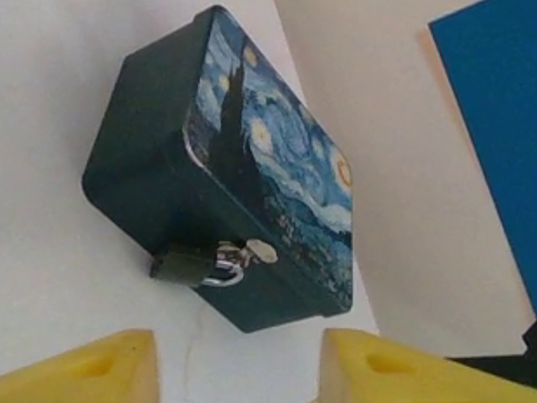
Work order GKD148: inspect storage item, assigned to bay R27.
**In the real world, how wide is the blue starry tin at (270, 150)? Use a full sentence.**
In reality, the blue starry tin at (270, 150) is 0.204 meters wide.

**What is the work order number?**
The work order number is GKD148.

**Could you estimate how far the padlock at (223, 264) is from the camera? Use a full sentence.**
The padlock at (223, 264) is at a depth of 0.382 meters.

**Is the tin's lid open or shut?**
The tin's lid is shut.

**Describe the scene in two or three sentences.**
A dark tin with a swirling starry-night painting on its lid sits on a pale surface, with a small padlock hanging from its clasp. Two yellow gripper fingers reach in from the bottom edge. A flat blue panel is visible at the upper right.

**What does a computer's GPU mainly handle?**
Graphics and parallel computation

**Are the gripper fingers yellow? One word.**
Yes

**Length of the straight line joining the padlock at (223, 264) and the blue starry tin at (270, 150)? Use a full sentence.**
The actual distance between the padlock at (223, 264) and the blue starry tin at (270, 150) is close to 0.073 meters.

